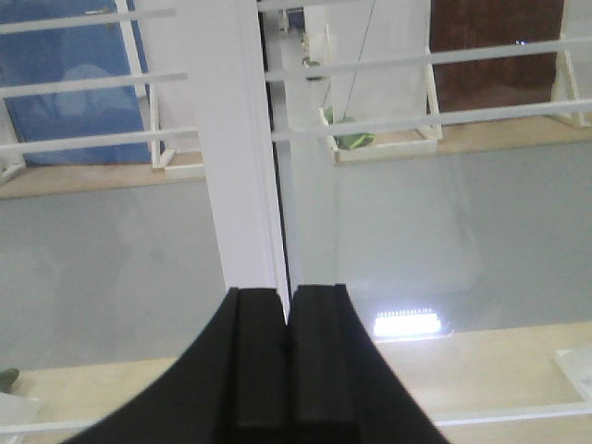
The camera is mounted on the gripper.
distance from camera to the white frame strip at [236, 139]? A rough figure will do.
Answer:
48 centimetres or so.
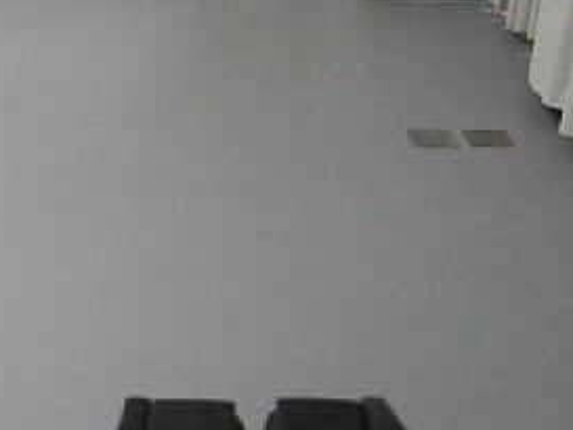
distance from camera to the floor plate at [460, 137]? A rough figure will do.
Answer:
252 centimetres or so.
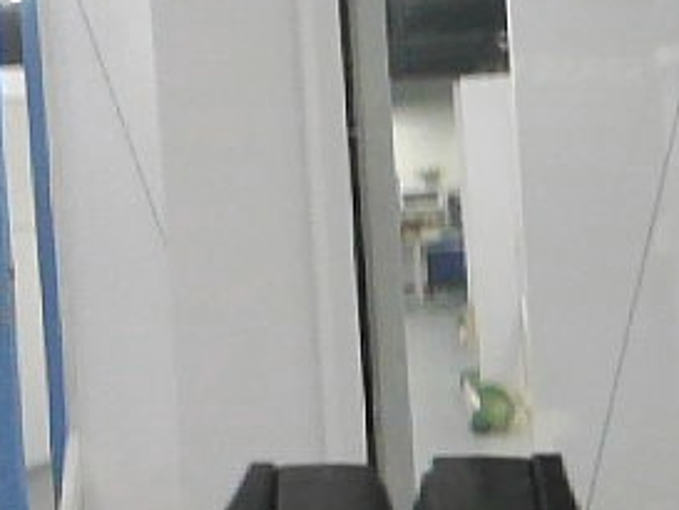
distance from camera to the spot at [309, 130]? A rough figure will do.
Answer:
46 centimetres or so.
